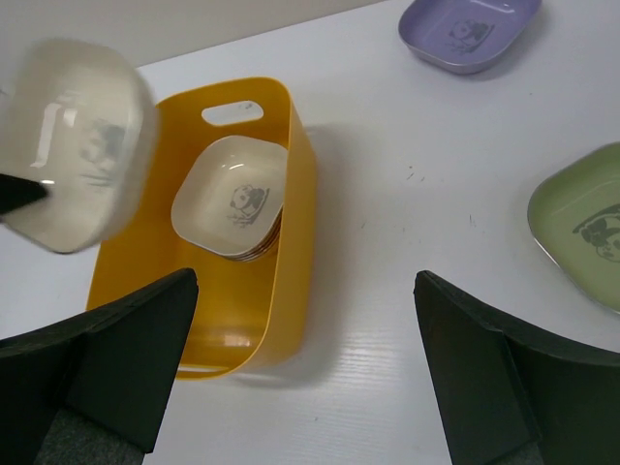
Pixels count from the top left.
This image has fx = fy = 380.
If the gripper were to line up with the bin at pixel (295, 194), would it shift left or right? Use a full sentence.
From the hand's current position, the bin at pixel (295, 194) is to the left.
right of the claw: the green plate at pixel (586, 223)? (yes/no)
Yes.
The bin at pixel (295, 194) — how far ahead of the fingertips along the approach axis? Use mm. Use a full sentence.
Only counting the approach direction, the bin at pixel (295, 194) is forward of the fingertip plane by 188mm.
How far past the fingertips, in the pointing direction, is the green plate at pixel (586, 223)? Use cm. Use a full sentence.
Looking down the gripper's axis, the fingertips are behind the green plate at pixel (586, 223) by 15.9cm.
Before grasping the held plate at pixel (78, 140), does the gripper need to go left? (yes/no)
Yes.
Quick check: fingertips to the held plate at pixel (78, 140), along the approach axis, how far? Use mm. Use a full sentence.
The forward distance from the fingertips along the approach axis to the held plate at pixel (78, 140) is 161mm.
